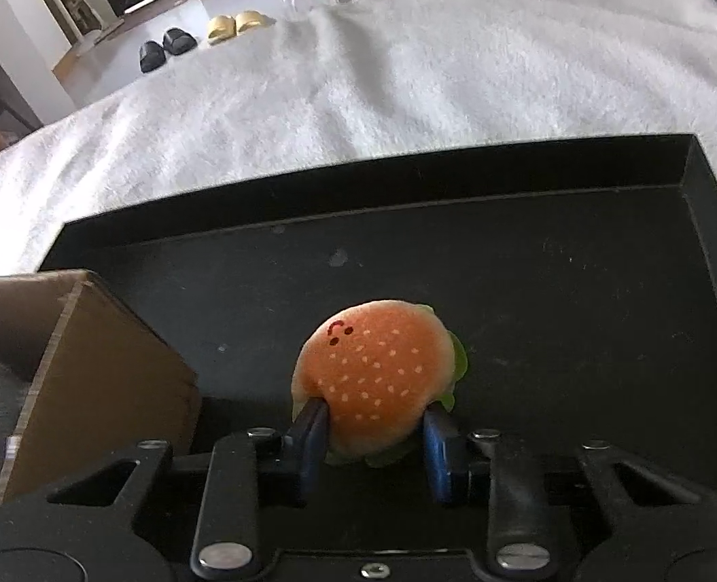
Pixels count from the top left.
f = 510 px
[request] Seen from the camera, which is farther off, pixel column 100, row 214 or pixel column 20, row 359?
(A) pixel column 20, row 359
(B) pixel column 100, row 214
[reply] B
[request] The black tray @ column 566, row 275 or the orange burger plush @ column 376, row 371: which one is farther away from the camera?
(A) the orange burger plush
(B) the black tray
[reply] B
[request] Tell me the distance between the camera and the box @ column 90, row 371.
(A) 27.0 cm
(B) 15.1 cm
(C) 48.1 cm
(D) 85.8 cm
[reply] B
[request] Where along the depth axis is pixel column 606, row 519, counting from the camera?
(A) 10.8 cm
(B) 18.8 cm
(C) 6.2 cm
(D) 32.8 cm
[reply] C
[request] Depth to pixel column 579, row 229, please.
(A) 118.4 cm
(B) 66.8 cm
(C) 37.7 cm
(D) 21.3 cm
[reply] D
